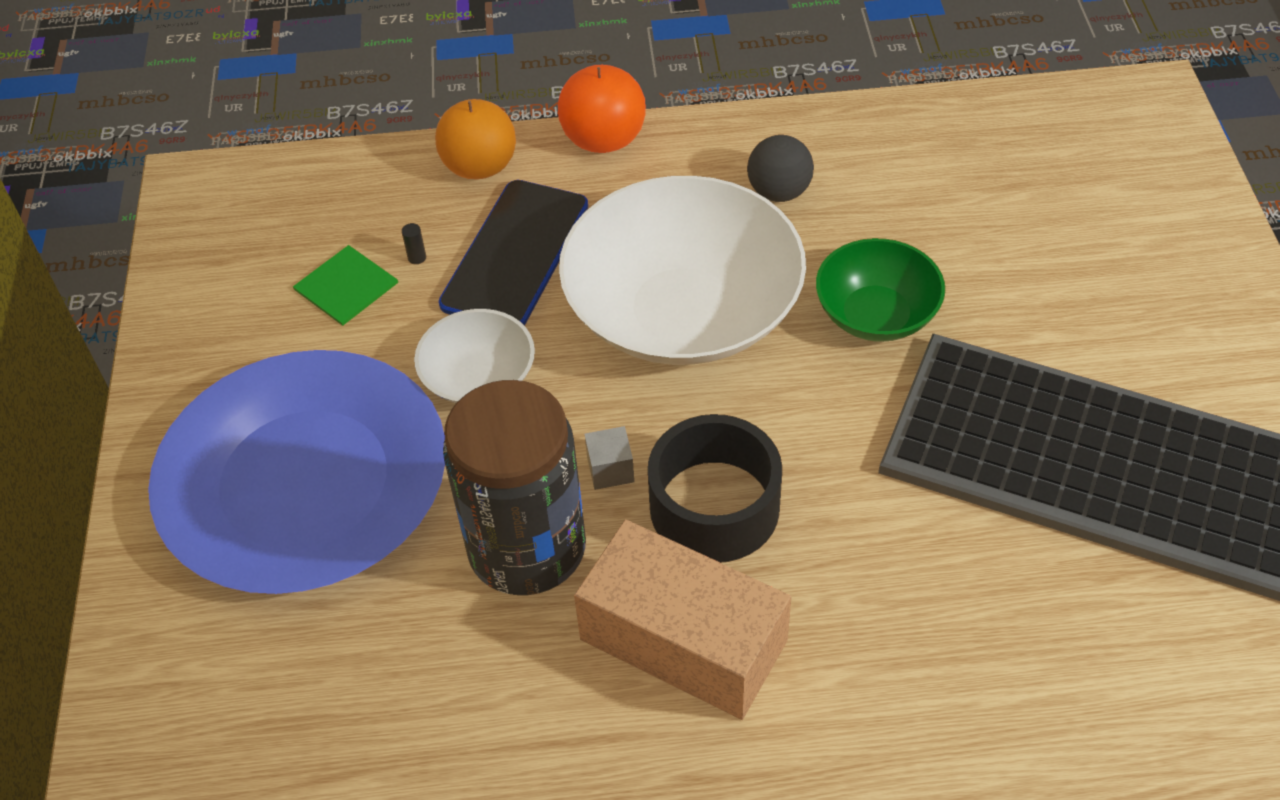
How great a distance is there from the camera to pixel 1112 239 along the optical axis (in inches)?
46.57

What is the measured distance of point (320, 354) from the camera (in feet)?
3.653

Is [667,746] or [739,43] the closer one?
[667,746]

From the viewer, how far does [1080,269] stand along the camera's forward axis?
3.821 ft

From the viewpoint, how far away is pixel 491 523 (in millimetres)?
930

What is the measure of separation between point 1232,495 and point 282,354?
68.5 centimetres

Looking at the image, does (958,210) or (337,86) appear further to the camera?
(337,86)

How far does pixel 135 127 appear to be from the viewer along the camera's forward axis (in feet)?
7.410

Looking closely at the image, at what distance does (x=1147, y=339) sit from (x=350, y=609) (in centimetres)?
61.7

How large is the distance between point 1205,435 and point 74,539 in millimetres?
1000

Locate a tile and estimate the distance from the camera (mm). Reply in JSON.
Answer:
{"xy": [345, 285], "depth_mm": 1177}

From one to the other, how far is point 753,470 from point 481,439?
0.748ft

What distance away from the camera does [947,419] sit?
1.060 meters

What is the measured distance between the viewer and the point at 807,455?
3.497 ft

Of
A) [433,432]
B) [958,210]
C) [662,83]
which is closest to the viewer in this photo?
[433,432]

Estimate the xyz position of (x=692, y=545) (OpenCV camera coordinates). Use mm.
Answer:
(35, 98, 1002)

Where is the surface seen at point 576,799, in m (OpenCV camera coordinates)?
(-0.039, 0.246, 0.915)

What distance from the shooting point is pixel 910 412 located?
1069 millimetres
